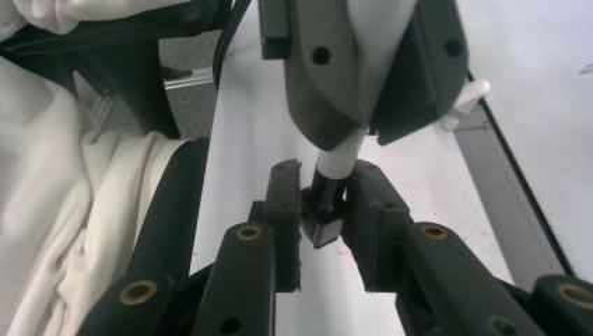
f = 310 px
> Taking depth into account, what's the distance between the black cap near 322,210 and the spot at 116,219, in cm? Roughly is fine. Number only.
27
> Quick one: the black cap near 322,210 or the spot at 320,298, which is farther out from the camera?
spot at 320,298
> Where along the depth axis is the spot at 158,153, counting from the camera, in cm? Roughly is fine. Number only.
36
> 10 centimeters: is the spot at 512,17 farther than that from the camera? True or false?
true
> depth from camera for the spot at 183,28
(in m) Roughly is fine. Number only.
0.32
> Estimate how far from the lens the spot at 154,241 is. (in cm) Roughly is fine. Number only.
28
